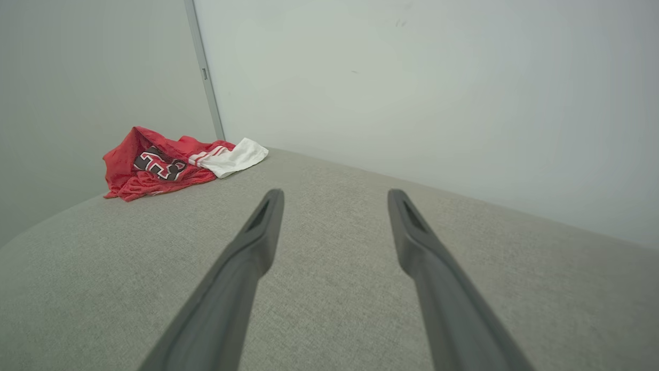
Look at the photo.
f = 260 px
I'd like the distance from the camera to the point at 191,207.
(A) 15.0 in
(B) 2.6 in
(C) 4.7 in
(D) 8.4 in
(A) 15.0 in

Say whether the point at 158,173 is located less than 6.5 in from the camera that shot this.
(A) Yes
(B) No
(B) No

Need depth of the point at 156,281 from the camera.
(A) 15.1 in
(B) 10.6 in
(B) 10.6 in

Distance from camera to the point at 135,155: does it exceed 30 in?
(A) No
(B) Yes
(A) No

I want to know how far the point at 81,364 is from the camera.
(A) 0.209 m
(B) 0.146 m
(A) 0.209 m

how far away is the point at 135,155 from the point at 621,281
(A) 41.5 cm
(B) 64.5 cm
(B) 64.5 cm

